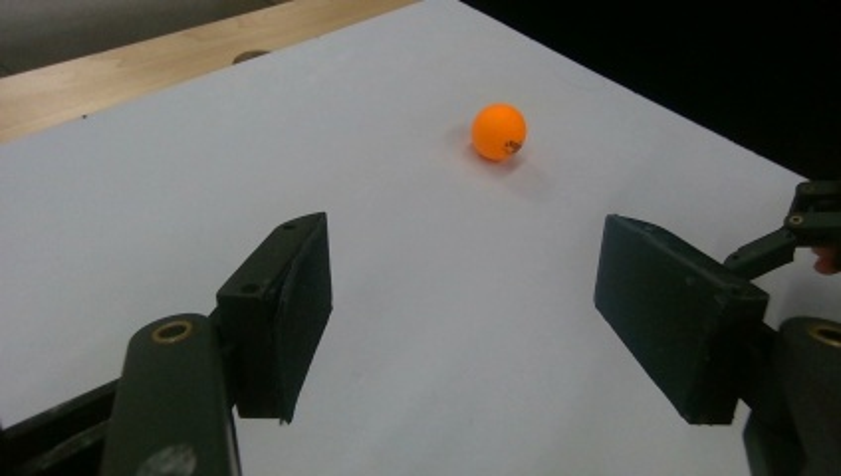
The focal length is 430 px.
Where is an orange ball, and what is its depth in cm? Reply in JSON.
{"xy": [498, 133], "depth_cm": 30.3}
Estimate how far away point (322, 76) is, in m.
0.357
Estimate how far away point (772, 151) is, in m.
0.487
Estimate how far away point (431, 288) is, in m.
0.244
